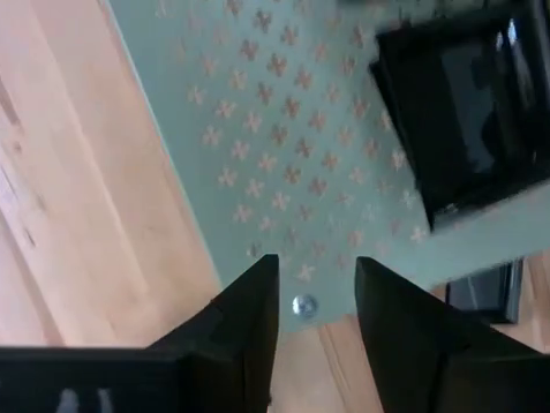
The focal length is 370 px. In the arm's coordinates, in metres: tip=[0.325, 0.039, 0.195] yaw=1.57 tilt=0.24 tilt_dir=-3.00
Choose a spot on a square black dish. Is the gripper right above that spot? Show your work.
Square black dish: pixel (473, 74)
Spot straight below the gripper: (319, 247)
Error right in the picture: about 0.053 m
Error up in the picture: about 0.063 m
Picture right, in the arm's axes = (cos(yaw), sin(yaw)) = (cos(1.57), sin(1.57)) = (0.001, 1.000)
Picture up, in the arm's axes = (-sin(yaw), cos(yaw)) = (-1.000, 0.001)
Move = error right * picture right + error up * picture up = 0.053 * (0.001, 1.000) + 0.063 * (-1.000, 0.001) = (-0.063, 0.053) m
Target = tip + move = (0.325, 0.039) + (-0.063, 0.053) = (0.262, 0.092) m
Distance to move = sqrt((-0.063)^2 + 0.053^2) = 0.082 m
Lined up (within 0.02 m)? 0.082 >= 0.02, so no
